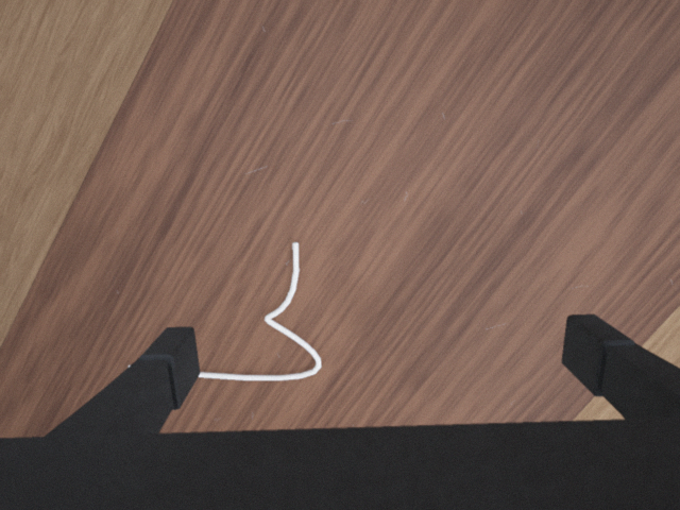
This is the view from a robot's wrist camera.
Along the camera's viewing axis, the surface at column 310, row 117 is 36.6 cm out.
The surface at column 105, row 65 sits 111.2 cm from the camera.
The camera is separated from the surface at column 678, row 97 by 36.2 cm.
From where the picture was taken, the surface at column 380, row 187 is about 38.2 cm away.
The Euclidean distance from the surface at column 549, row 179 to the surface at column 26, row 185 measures 137.2 cm.
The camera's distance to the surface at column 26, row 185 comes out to 119.4 cm.
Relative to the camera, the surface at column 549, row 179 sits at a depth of 38.0 cm.
